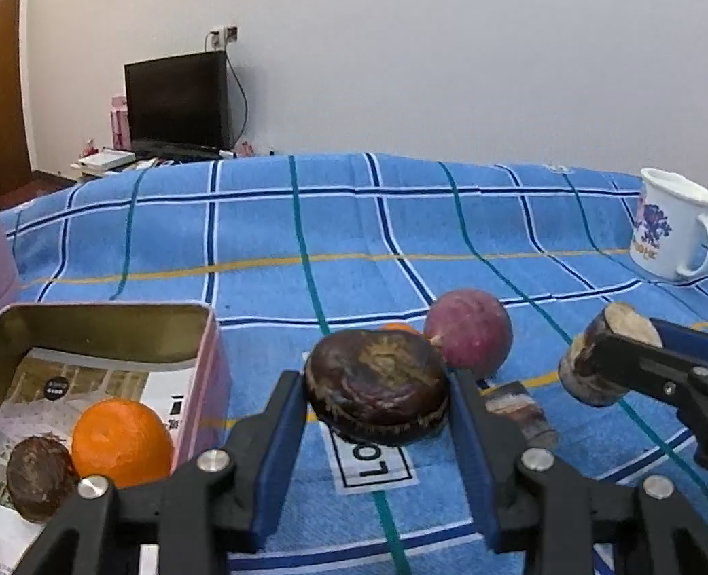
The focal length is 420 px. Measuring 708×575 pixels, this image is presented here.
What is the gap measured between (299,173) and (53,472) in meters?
0.326

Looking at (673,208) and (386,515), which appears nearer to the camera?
(386,515)

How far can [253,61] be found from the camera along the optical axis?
155.1 cm

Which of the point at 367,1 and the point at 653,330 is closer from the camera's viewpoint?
the point at 653,330

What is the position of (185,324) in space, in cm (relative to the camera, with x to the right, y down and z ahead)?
(-9.2, 2.0, 21.2)

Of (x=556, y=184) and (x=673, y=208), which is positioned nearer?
(x=673, y=208)

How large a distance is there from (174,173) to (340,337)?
32.9cm

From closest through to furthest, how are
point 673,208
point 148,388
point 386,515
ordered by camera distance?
point 386,515 < point 148,388 < point 673,208

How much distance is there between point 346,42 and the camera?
52.65 inches

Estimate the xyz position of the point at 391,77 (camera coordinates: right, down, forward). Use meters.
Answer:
(0.124, -0.740, 1.331)

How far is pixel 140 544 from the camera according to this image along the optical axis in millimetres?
66

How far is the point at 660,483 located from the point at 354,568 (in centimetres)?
11.9

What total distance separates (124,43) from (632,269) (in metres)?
2.634

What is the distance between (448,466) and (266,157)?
1.087 ft

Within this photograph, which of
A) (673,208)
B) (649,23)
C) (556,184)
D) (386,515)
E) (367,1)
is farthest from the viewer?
(367,1)

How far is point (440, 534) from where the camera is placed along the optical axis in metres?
0.147

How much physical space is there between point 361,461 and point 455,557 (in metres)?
0.063

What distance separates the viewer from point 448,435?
0.195 m

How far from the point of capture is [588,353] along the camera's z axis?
0.489ft

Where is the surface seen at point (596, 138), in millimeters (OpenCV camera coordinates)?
(761, -469, 1090)

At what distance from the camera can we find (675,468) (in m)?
0.155

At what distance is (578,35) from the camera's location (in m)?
0.967

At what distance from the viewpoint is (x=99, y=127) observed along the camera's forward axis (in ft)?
7.469
